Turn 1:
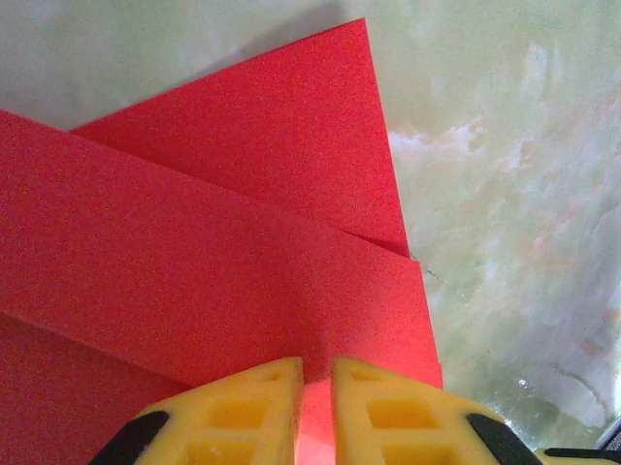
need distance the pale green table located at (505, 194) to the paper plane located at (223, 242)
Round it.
Around 10cm.
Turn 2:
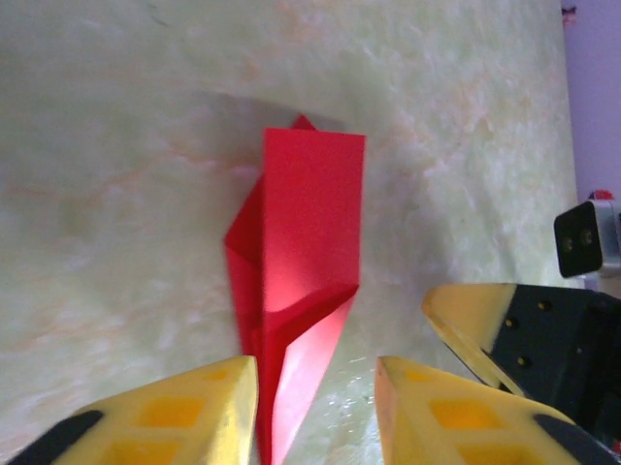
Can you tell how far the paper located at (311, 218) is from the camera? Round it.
Around 20cm.
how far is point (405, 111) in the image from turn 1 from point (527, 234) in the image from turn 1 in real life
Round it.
Around 9cm.
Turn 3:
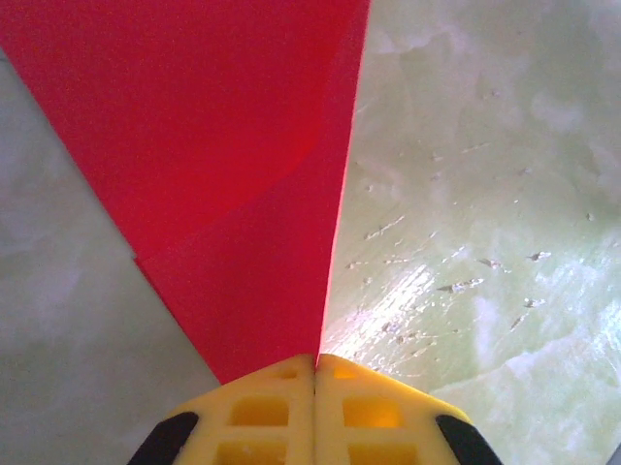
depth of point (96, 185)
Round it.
Around 10cm.
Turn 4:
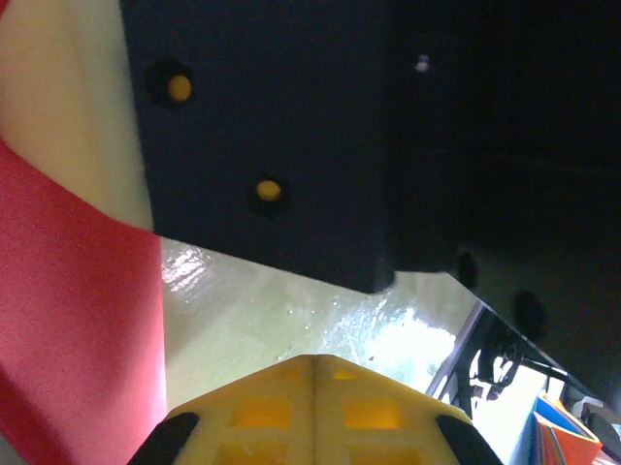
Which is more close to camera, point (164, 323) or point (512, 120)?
Point (512, 120).
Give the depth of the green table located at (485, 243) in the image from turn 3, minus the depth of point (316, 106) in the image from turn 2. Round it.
-11cm.
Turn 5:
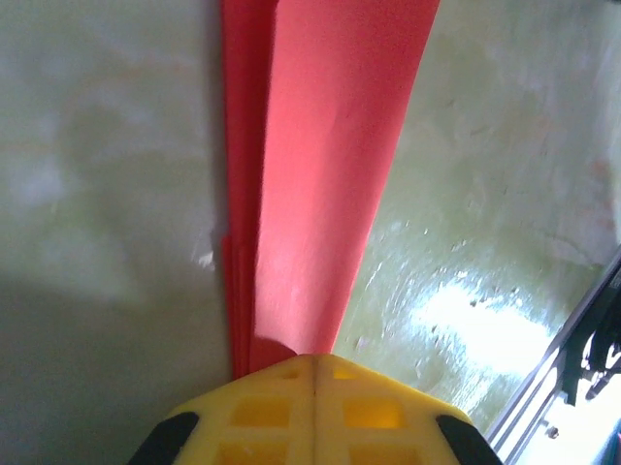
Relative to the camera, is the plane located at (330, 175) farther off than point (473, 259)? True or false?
False.
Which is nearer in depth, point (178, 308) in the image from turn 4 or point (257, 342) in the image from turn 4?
Point (178, 308) in the image from turn 4.
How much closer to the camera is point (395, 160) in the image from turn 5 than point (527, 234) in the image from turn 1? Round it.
4cm.
